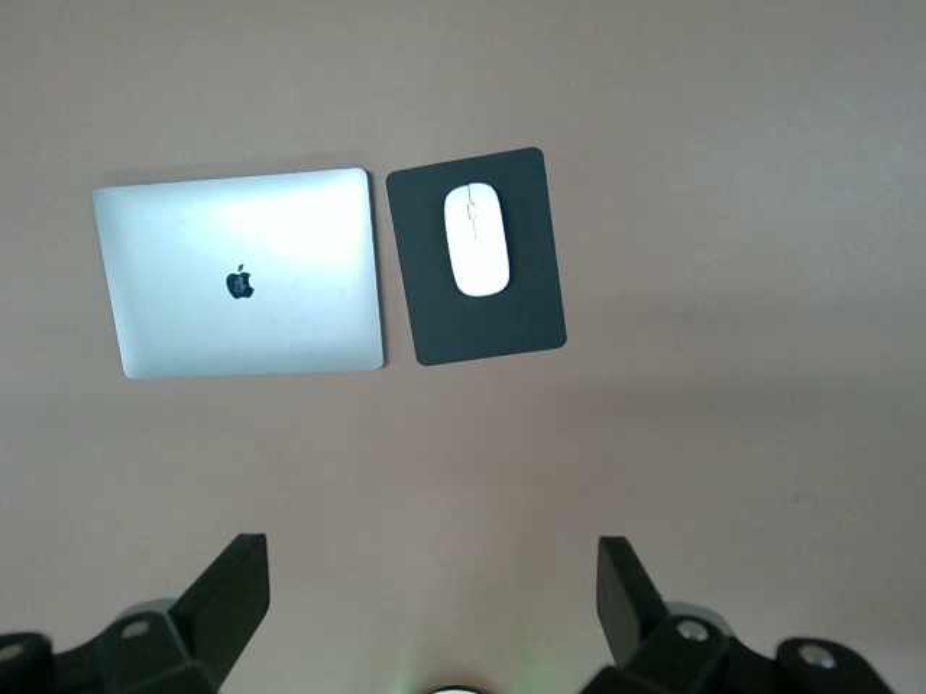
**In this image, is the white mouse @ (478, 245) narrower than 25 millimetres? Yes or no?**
no

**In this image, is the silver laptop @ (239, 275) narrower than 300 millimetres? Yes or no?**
yes

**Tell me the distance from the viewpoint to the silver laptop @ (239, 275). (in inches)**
23.8 inches

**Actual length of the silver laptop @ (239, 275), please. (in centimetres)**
30.3 centimetres

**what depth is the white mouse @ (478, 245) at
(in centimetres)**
57.4 centimetres

